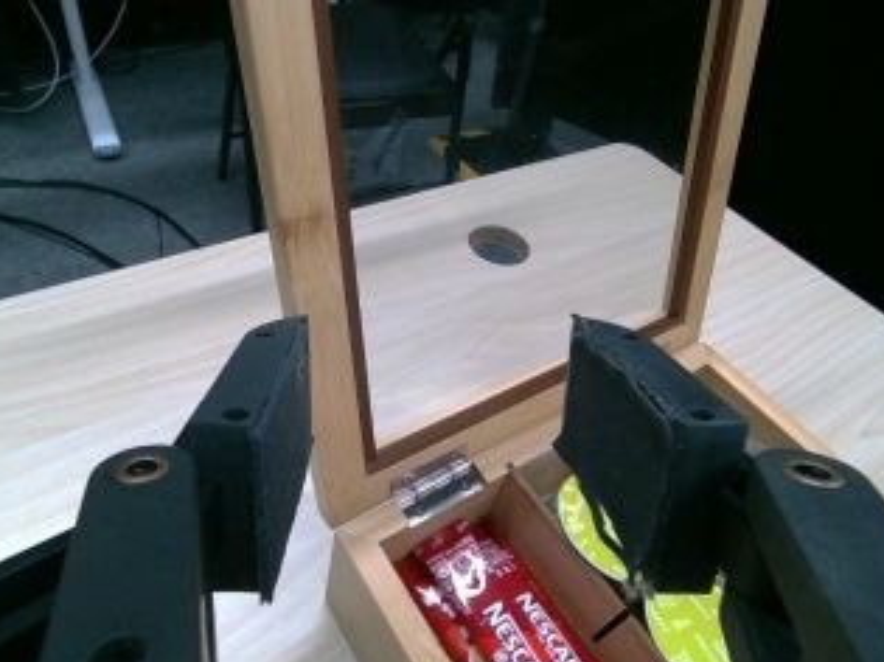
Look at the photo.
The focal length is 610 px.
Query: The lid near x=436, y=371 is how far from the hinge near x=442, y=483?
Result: Roughly 0.048 m in a straight line.
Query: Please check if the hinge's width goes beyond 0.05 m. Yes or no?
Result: no
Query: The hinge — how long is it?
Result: 0.037 m end to end.
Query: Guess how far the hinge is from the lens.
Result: About 0.252 m from the camera.
